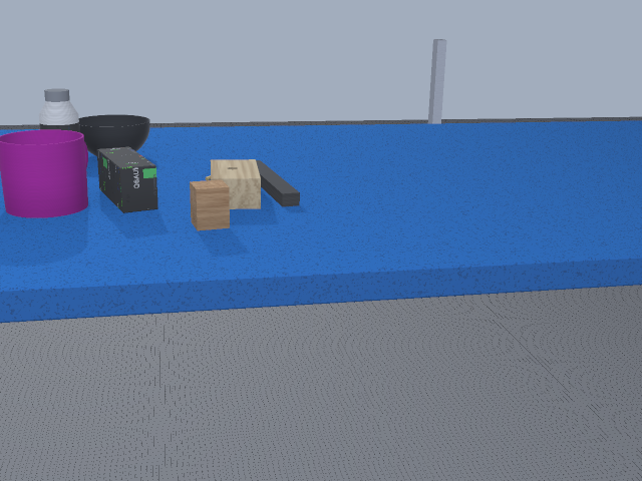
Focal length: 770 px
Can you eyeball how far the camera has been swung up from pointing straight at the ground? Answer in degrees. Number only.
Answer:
72
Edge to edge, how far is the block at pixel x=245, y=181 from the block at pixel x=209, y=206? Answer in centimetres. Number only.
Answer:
3.8
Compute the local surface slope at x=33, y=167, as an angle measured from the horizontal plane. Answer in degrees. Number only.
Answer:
90
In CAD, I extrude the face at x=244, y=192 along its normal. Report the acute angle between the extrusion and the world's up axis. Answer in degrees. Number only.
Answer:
90
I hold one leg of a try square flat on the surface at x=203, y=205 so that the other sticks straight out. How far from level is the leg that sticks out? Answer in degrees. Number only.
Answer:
0
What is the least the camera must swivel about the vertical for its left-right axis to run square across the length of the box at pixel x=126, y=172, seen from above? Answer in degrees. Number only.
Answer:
28
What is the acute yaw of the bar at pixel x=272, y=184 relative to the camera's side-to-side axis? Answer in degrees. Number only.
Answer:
71
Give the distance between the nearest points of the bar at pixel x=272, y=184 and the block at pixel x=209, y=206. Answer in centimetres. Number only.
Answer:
7.9
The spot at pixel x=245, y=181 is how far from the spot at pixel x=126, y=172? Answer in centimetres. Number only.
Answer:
12.5
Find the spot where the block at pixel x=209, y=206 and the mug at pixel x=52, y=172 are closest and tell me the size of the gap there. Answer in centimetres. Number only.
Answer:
12.6
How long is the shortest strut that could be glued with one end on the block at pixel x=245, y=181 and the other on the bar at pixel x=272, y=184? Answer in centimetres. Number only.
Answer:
0.6
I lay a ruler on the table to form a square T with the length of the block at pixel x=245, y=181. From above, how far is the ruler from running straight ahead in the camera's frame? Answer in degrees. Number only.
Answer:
82
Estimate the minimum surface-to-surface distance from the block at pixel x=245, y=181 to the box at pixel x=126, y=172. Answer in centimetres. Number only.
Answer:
5.7
